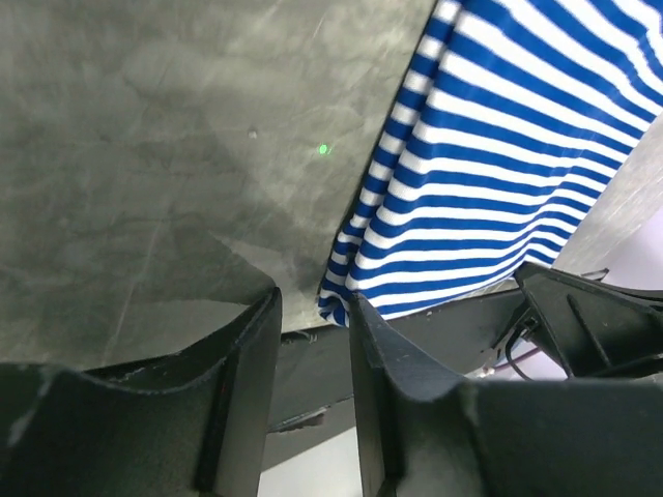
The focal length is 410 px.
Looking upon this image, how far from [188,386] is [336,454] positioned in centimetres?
30.2

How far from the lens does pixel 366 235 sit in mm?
145

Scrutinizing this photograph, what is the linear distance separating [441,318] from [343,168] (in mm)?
186

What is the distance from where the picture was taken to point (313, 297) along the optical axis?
0.167 metres

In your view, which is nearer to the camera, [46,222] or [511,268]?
[46,222]

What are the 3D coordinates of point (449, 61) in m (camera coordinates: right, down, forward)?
(0.033, -0.053, 0.112)

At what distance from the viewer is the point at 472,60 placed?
4.57 inches

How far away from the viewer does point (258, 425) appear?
0.116 m

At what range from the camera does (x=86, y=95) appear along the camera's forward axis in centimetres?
7.5

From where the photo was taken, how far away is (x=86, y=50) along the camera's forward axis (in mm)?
70

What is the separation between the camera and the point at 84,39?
0.069 meters

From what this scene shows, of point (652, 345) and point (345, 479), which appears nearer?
point (652, 345)

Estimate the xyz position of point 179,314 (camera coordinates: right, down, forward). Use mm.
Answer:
(-47, 20, 126)

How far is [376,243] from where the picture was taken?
0.474 ft

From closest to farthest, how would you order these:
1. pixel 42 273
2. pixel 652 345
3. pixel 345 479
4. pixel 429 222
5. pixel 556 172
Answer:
pixel 42 273 → pixel 429 222 → pixel 556 172 → pixel 652 345 → pixel 345 479

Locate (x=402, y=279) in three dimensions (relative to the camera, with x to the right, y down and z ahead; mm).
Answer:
(31, 12, 172)

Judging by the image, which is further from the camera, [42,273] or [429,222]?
[429,222]

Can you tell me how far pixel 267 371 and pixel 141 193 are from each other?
67 mm

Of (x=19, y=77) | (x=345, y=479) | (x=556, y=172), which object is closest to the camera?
(x=19, y=77)

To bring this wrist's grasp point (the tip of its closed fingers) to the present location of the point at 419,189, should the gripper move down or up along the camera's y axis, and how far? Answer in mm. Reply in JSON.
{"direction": "up", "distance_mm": 38}

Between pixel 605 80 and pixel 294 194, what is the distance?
14.3 centimetres

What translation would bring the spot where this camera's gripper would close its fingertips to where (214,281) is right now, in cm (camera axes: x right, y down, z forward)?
(-3.0, -0.8, -2.3)

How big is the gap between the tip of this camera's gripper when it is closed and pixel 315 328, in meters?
0.040

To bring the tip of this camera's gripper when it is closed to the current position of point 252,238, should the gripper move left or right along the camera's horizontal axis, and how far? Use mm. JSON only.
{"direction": "left", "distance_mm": 18}

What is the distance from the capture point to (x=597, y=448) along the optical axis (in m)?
0.030

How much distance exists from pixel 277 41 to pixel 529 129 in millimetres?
112

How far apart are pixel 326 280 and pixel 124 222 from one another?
0.084 metres
